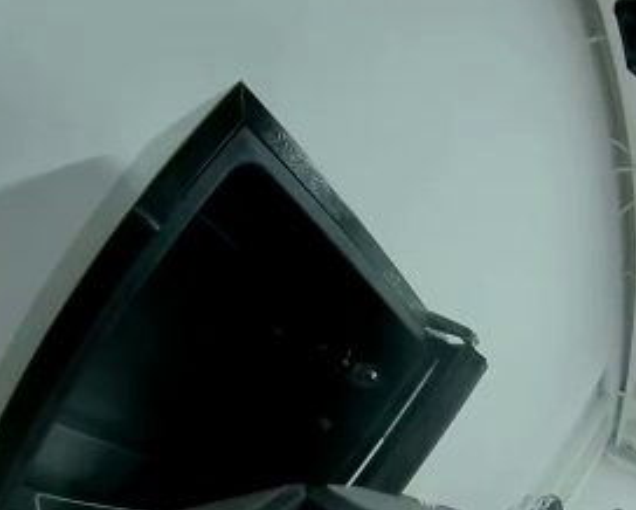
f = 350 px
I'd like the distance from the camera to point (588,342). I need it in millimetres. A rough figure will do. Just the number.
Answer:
1986
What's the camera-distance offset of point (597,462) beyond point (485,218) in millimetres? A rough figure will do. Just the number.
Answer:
3004
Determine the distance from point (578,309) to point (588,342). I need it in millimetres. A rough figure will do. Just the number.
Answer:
489
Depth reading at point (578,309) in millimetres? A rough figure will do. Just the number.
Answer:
1736
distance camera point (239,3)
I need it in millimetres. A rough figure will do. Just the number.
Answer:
591
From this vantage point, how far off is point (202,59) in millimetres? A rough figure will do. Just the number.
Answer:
576
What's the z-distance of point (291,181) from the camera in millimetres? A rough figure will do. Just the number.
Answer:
260
